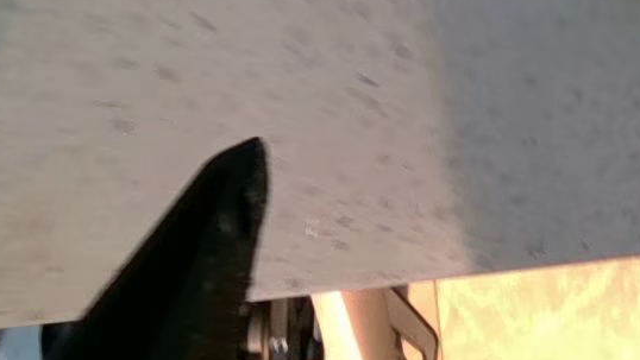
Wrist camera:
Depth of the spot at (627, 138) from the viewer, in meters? The spot at (627, 138) sits about 0.199 m away.
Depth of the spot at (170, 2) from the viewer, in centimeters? The depth is 19.8 cm.
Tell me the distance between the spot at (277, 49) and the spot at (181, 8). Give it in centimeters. Somewhere around 2.5 cm.
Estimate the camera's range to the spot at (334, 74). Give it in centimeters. 20.1 cm from the camera.
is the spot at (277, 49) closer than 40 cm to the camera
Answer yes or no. yes
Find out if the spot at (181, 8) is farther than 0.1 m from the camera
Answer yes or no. yes
